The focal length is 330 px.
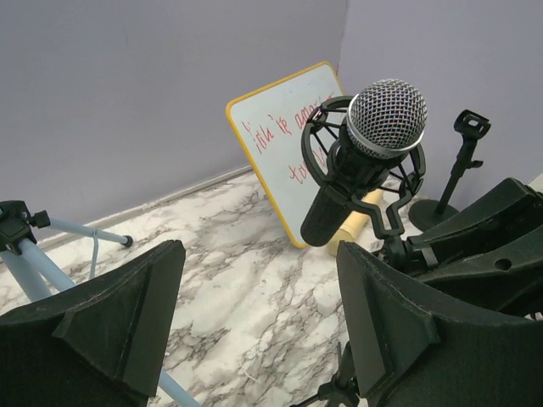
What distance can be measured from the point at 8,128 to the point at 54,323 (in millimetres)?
576

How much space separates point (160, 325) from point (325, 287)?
1.510 ft

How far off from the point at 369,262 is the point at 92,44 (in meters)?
0.57

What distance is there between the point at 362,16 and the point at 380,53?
97 millimetres

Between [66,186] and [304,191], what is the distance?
42.9cm

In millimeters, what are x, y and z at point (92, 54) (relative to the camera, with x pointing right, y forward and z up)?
(-282, 510, 238)

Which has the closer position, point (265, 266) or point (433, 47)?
point (265, 266)

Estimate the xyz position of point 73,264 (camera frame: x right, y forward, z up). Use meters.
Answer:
(-0.344, 0.564, -0.098)

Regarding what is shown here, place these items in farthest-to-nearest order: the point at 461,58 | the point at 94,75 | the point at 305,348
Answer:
the point at 461,58 → the point at 94,75 → the point at 305,348

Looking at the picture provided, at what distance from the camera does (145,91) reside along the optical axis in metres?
0.59

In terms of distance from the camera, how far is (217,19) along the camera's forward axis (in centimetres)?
60.6

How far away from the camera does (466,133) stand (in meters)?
0.57

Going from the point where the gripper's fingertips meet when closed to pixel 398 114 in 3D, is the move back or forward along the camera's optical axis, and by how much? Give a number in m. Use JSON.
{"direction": "forward", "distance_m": 0.059}

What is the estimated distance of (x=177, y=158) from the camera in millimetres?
710

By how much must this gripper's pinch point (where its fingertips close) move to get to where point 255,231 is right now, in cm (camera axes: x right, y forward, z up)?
(-3.0, 50.3, -2.9)

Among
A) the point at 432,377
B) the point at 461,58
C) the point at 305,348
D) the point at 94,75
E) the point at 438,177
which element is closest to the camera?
the point at 432,377

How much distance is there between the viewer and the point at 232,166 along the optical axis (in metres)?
0.82

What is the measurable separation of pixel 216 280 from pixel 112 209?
28.8 centimetres

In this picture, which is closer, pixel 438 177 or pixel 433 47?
pixel 433 47

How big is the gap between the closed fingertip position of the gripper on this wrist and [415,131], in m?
0.13

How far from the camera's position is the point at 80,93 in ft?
1.73

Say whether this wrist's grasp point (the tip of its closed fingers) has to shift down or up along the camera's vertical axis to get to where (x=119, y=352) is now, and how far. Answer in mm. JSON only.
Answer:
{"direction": "down", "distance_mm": 20}

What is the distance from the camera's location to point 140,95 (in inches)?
23.17

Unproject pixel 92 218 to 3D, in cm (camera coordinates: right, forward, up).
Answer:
(-36.1, 65.4, -2.1)

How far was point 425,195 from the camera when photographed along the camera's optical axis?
789 millimetres

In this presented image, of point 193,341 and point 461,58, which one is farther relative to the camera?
point 461,58

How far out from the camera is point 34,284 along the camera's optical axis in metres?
0.32
